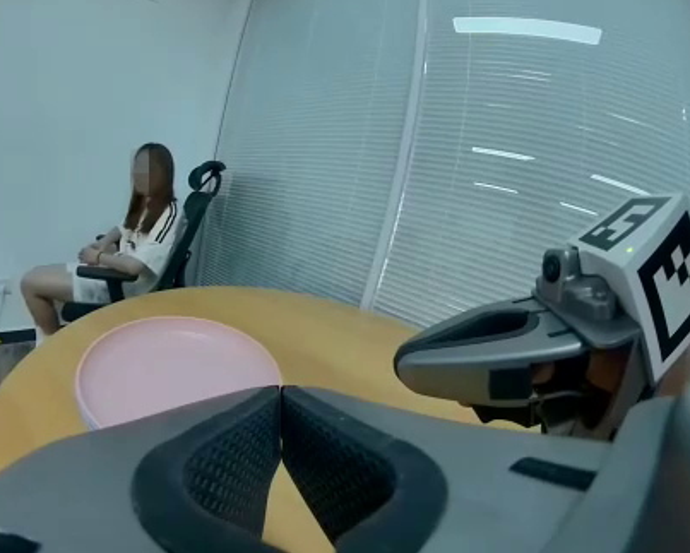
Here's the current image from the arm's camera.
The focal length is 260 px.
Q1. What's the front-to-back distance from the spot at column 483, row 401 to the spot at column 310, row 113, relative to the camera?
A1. About 35.6 inches

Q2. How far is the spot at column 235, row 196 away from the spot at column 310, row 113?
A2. About 23.9 inches

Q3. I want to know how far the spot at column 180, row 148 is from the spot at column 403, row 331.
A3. About 59.1 inches

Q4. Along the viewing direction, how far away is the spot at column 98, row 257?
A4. About 30.4 inches

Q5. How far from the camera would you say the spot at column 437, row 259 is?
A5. About 34.5 inches

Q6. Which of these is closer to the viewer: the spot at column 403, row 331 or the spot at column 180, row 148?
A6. The spot at column 403, row 331

